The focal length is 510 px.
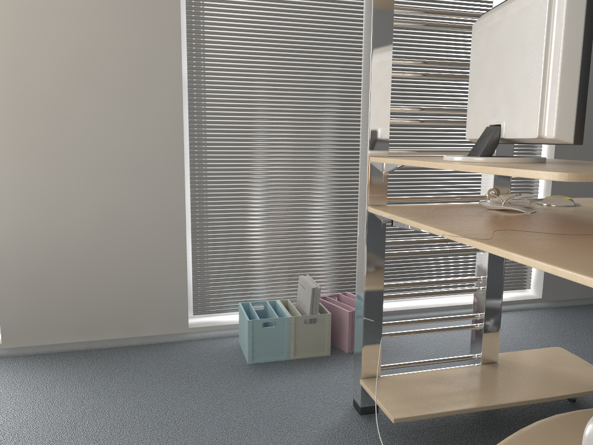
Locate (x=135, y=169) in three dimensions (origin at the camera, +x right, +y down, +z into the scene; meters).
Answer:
(-0.71, -0.23, 2.27)

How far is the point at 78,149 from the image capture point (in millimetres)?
2200

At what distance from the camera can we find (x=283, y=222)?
2.56 m

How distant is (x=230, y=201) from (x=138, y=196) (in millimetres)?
429

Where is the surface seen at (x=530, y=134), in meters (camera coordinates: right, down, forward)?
(0.52, -0.19, 1.13)

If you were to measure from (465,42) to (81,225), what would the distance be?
2.09 metres

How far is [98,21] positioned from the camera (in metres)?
2.14

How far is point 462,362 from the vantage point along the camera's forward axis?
2.21 metres

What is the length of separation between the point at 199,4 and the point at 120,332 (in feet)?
5.02

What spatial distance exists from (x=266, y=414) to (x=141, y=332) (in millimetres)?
882

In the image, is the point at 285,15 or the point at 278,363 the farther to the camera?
the point at 285,15

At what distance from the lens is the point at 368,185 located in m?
1.65

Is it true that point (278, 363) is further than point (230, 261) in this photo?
No

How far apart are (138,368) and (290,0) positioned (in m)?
1.78

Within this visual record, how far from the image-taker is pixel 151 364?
2.17 m

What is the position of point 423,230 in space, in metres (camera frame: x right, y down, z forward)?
(0.35, 0.02, 1.41)

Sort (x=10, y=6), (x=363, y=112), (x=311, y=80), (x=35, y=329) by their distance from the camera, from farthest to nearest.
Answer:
(x=311, y=80), (x=35, y=329), (x=10, y=6), (x=363, y=112)

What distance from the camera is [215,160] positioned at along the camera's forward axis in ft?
7.96

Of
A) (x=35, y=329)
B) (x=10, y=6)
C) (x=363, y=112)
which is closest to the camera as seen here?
(x=363, y=112)

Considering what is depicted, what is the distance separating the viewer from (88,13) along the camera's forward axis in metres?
2.13

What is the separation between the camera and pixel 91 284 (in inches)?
90.6

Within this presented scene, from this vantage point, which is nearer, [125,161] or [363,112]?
[363,112]

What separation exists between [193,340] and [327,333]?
0.65m
